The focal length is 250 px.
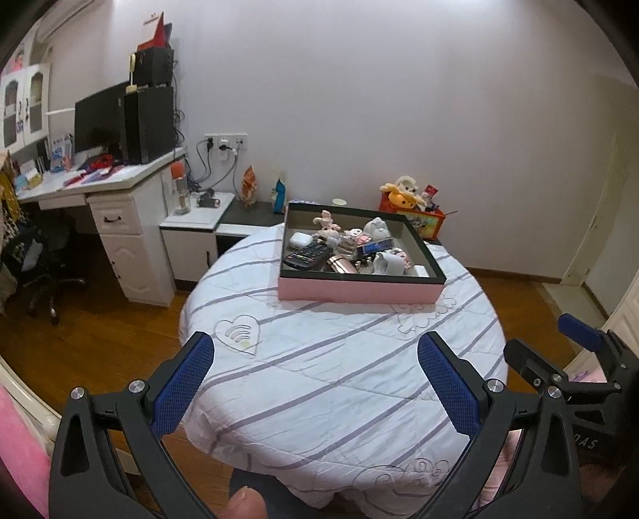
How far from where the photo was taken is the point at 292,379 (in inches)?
10.81

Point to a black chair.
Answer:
(48, 256)

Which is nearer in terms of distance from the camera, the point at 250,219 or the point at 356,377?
the point at 356,377

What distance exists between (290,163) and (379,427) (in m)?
1.273

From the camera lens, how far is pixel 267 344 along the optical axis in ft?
1.020

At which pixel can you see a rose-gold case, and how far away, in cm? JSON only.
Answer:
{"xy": [342, 264], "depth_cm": 40.0}

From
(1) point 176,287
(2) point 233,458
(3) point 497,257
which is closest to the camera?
(2) point 233,458

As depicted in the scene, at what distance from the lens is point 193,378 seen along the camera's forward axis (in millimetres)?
84

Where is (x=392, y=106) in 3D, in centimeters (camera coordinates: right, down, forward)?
(41.4, -82.0, 105.6)

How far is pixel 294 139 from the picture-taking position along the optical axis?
3.854 feet

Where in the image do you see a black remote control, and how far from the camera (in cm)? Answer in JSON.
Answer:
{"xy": [308, 256], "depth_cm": 39.3}

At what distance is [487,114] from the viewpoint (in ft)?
3.307

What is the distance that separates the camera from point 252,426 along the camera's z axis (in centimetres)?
22.1

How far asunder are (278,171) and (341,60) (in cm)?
70.5

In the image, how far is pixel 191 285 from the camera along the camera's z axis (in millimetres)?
1271

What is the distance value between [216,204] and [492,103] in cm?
173.4

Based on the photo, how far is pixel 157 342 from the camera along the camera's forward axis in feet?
3.285

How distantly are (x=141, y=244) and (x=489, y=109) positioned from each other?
202.7 centimetres

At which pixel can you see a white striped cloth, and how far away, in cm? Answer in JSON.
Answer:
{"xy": [340, 379], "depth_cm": 28.1}

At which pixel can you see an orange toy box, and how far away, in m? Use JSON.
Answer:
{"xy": [415, 216], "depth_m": 1.176}

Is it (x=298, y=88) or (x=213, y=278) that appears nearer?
(x=213, y=278)

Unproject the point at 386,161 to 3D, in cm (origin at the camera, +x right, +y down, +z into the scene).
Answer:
(40.8, -56.3, 124.7)
